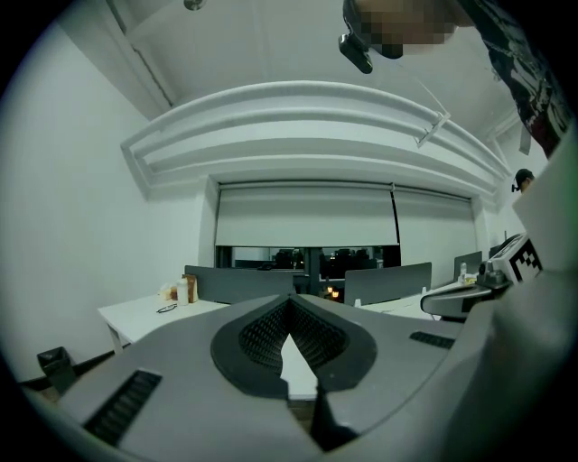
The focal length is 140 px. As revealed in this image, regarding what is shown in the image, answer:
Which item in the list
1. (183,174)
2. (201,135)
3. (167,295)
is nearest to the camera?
(167,295)

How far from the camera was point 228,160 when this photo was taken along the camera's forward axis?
1.105m

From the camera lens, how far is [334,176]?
112.7cm

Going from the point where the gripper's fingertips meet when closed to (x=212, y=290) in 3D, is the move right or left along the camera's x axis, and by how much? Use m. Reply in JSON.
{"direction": "left", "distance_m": 0.531}

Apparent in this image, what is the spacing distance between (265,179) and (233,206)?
0.398 m

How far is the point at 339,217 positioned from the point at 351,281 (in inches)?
22.31

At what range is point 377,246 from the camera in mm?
1126

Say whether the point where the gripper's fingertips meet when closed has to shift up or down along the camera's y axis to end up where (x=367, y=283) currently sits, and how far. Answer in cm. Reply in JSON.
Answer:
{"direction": "down", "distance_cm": 29.8}

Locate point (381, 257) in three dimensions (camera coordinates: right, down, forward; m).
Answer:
(0.908, 0.264, 1.160)

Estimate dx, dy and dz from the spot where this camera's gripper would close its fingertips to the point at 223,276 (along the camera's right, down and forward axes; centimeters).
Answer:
(-44.0, 25.8, 73.4)

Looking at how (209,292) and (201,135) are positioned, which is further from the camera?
(201,135)

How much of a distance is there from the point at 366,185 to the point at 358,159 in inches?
10.52

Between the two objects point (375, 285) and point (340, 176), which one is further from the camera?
point (340, 176)

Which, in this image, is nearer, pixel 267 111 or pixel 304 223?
pixel 267 111

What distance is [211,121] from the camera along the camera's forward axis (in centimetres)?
76.2

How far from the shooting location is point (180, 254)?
3.214 feet

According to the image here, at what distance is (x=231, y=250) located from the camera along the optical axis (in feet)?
4.474

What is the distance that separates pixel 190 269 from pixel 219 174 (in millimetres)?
825

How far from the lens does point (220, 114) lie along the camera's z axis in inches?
44.80

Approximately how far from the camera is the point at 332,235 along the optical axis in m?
1.138

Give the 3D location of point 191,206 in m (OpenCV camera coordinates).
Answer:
(-0.841, -0.214, 1.046)

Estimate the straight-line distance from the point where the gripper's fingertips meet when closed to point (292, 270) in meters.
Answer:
1.146

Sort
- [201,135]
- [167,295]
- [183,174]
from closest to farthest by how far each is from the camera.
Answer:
[167,295], [201,135], [183,174]

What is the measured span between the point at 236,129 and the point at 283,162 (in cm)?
53.2

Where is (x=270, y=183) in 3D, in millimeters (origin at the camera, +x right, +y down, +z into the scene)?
(-159, -430, 1204)

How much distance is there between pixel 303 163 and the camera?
1029mm

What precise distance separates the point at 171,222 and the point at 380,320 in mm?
1503
